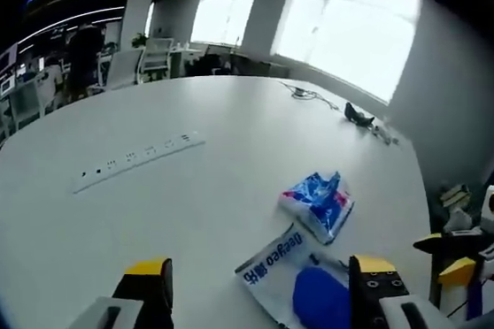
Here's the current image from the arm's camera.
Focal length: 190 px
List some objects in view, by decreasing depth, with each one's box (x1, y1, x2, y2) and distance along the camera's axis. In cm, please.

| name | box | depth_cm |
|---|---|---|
| white office chair | [137, 38, 174, 83] | 215.2 |
| white office chair | [99, 50, 143, 91] | 125.6 |
| black cable | [280, 81, 339, 111] | 105.7 |
| black plastic object | [344, 102, 374, 127] | 85.9 |
| white power strip | [73, 132, 205, 194] | 28.8 |
| blue and white packet | [279, 172, 354, 244] | 28.2 |

